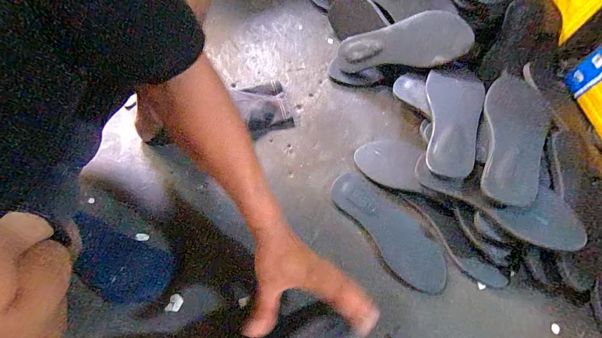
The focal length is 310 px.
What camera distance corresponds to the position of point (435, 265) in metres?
0.528

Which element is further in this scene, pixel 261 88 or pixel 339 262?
pixel 261 88

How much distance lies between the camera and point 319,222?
558 millimetres

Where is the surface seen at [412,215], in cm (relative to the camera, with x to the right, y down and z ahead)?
(19.7, 8.3, 54.5)

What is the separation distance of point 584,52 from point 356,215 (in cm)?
55.8

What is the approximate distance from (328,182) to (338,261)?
143 mm

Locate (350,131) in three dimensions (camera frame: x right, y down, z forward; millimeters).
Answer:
(100, -75, 621)

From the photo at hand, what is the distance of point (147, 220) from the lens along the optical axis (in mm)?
556

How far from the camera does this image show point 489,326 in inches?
19.76

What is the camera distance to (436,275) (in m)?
0.524

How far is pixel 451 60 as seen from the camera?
0.567m

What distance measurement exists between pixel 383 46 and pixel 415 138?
19.8 cm

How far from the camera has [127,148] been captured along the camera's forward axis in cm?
60.3

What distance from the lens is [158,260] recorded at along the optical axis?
1.744ft

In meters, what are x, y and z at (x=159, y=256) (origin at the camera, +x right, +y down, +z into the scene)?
(-0.245, 0.152, 0.535)

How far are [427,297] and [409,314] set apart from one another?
0.140 feet

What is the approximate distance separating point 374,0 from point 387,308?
1.963 feet

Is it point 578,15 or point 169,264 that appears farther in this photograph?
point 578,15

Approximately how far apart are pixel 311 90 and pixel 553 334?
603mm

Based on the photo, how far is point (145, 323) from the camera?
47.6cm
